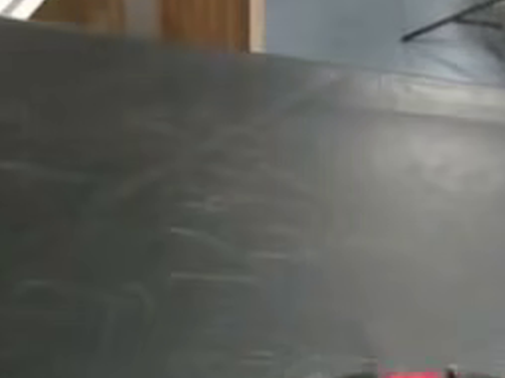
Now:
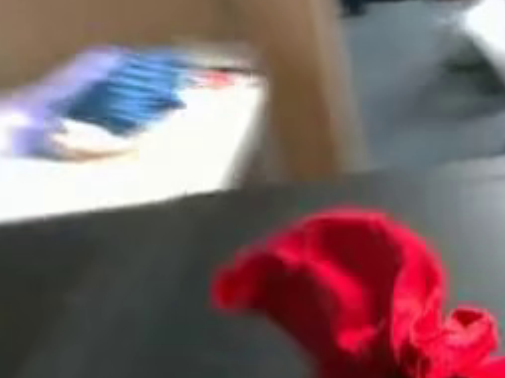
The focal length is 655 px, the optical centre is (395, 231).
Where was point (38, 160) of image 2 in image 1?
out of view
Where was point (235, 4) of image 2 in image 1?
out of view
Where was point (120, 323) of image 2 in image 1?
out of view
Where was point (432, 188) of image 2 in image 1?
[366, 118]
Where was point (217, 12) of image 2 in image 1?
out of view
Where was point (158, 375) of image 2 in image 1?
out of view
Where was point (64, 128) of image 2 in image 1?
out of view
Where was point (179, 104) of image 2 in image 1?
out of view
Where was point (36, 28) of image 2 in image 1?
out of view
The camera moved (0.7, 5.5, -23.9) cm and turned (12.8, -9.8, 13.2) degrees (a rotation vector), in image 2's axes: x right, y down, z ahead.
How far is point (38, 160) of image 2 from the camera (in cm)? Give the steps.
Same point in image 1: out of view, so can't triangulate
Estimated depth ≈ 79.3 cm
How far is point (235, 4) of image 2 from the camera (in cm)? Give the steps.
Same point in image 1: out of view, so can't triangulate
Estimated depth ≈ 128.2 cm
